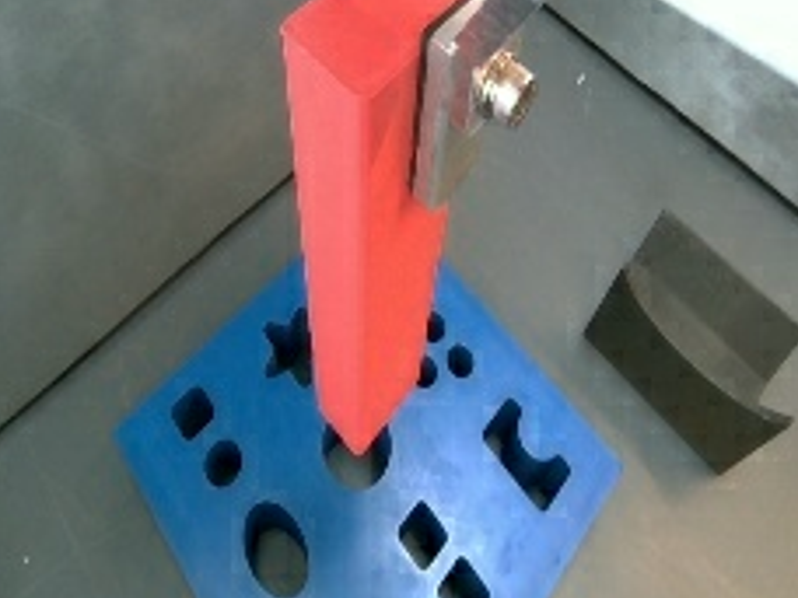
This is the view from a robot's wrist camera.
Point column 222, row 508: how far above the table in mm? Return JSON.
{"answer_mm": 49}
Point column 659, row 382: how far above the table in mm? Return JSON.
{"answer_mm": 22}
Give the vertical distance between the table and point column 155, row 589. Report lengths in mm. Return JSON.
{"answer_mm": 0}
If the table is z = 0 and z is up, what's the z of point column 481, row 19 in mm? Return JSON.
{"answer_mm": 310}
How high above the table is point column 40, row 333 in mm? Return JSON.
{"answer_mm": 29}
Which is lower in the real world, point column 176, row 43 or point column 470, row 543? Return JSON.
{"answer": "point column 470, row 543"}
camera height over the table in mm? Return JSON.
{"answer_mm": 381}
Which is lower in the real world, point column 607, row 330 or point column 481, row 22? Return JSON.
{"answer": "point column 607, row 330"}
